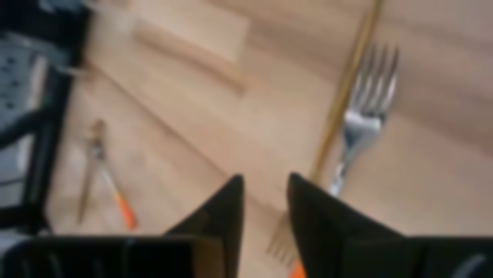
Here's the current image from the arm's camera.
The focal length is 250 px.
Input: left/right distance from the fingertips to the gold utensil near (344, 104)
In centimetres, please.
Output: 5.8 right
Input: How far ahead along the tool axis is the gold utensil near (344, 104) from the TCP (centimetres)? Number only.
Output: 7.3
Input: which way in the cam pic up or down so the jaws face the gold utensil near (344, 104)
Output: up
